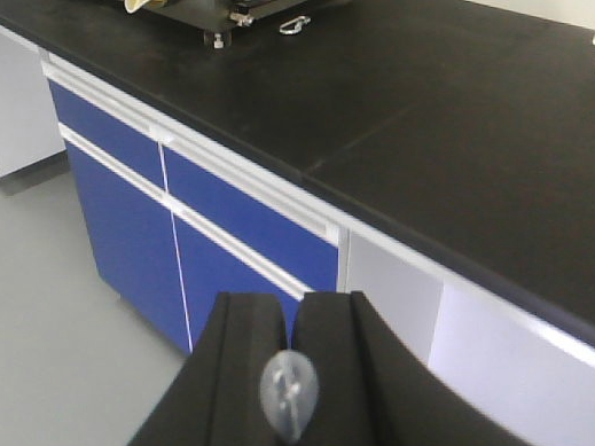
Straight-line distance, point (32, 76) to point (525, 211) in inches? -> Around 67.4 inches, point to point.
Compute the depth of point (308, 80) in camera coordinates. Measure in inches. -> Somewhere near 35.9 inches.
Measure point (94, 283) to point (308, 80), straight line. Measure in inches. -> Somewhere around 39.1 inches.
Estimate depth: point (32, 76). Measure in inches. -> Looks like 72.0 inches.
